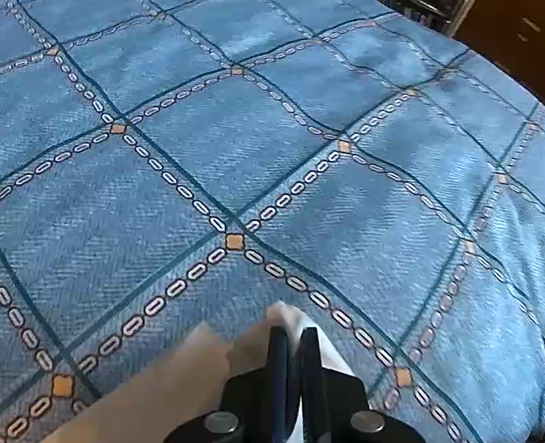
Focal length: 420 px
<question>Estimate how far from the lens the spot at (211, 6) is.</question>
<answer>Around 44.1 cm.</answer>
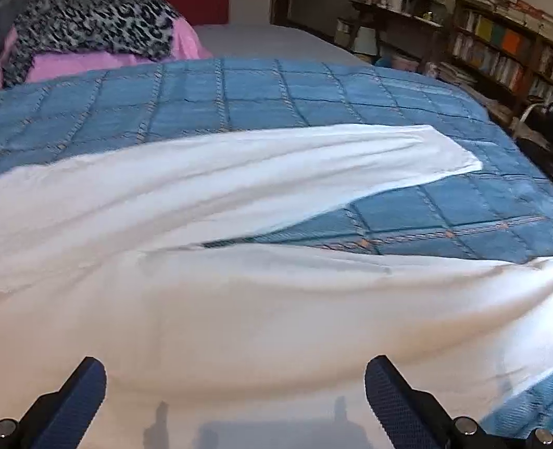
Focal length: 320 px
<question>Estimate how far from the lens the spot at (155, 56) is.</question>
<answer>Around 93.4 cm.</answer>
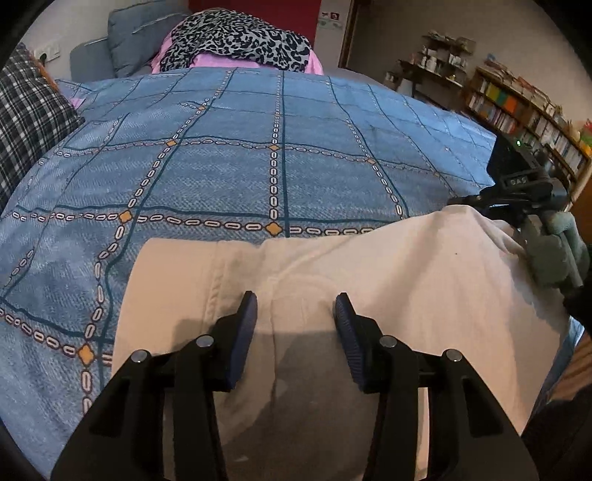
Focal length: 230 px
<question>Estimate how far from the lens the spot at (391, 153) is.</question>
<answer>Around 32.2 cm.</answer>
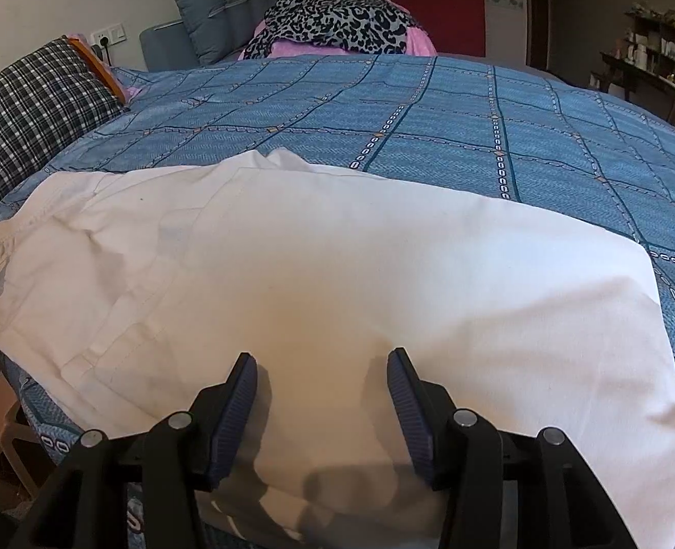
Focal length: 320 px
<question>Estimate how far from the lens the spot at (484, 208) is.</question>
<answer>Around 14.2 cm.</answer>
